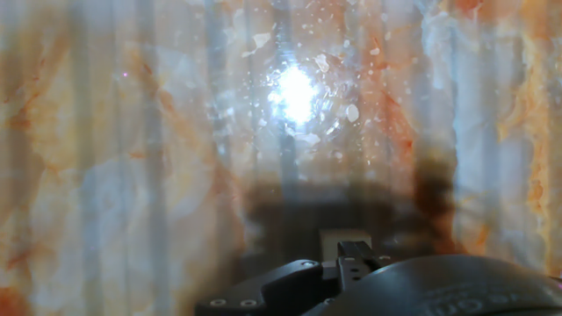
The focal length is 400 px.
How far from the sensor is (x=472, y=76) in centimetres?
26.8

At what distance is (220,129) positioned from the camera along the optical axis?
26.7cm

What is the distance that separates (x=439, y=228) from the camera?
0.271 meters

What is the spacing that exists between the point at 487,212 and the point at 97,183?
0.868 ft

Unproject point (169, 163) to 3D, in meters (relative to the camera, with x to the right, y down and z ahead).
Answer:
(-0.079, 0.003, 0.267)

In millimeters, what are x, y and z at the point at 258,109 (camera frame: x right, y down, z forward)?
(-19, -34, 267)

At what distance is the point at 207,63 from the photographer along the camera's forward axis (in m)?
0.266

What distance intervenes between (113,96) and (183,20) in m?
0.068

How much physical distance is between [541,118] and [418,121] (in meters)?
0.083

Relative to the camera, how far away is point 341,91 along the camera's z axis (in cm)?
26.7

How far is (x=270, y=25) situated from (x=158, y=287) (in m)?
0.192

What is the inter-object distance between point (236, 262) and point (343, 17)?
0.180 meters

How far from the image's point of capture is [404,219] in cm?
27.1

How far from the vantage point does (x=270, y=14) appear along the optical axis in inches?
10.43

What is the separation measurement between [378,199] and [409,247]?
0.128ft

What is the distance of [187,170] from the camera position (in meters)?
0.268

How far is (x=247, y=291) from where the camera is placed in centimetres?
11.5

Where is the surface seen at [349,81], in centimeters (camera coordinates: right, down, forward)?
(4.2, -5.3, 26.6)
